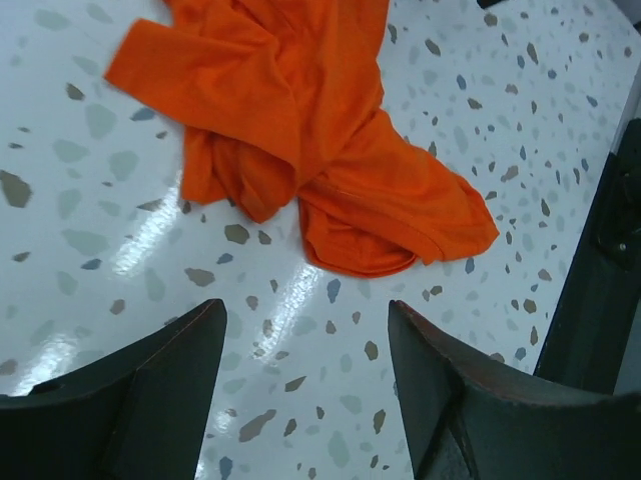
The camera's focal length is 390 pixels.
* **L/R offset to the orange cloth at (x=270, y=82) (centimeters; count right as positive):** -2.8
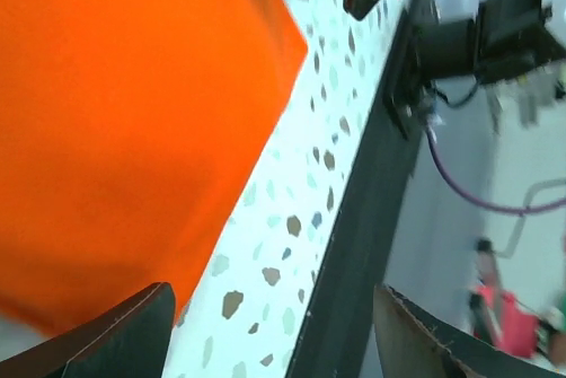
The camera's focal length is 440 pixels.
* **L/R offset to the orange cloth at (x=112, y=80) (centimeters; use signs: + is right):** -6.4
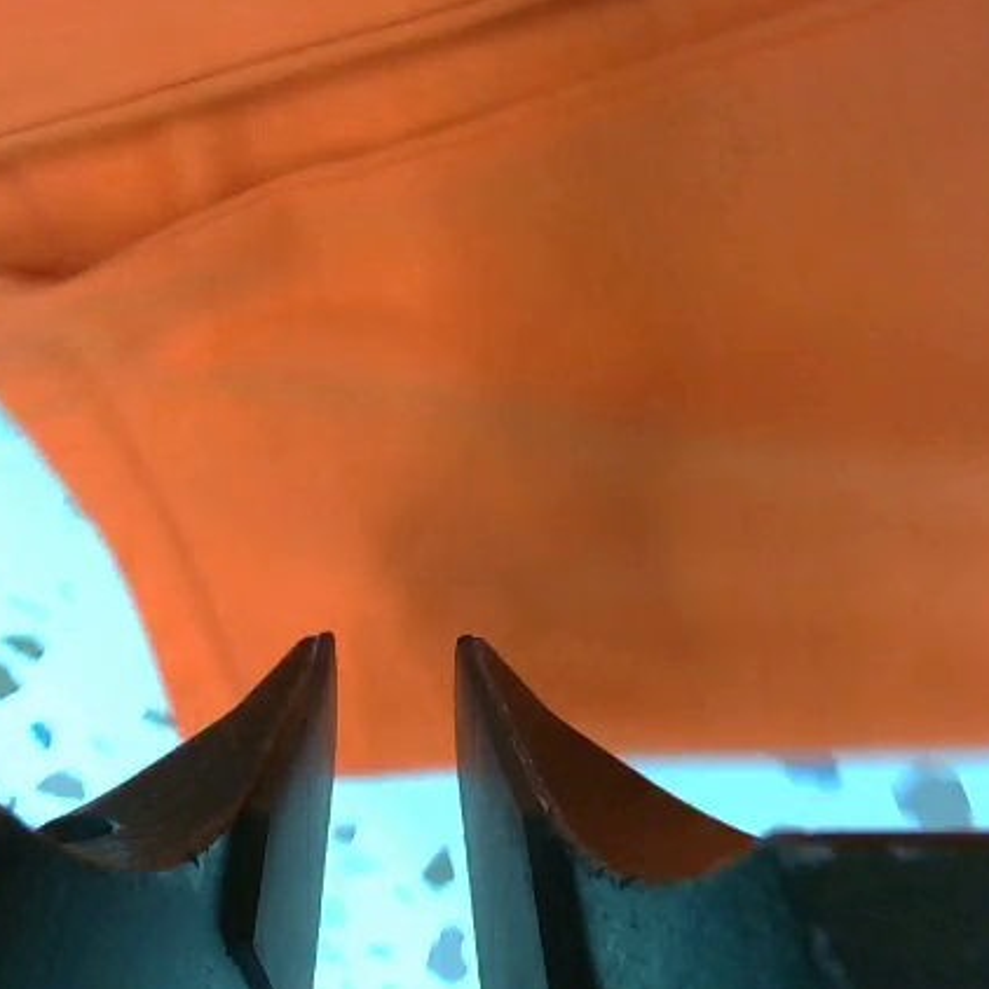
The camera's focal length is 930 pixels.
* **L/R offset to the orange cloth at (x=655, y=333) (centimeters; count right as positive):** 3.6
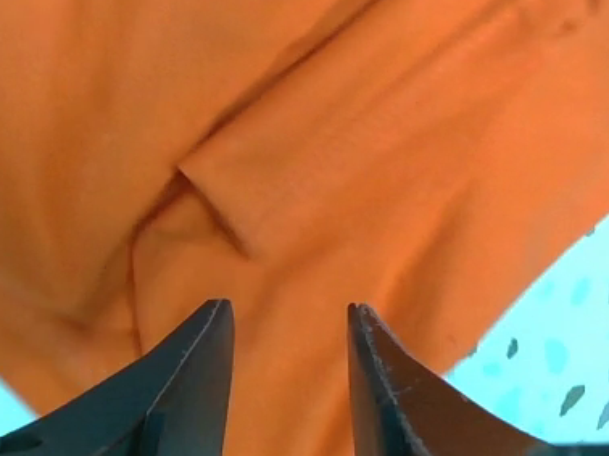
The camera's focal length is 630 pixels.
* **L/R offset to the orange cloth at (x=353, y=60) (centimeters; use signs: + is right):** 1.8
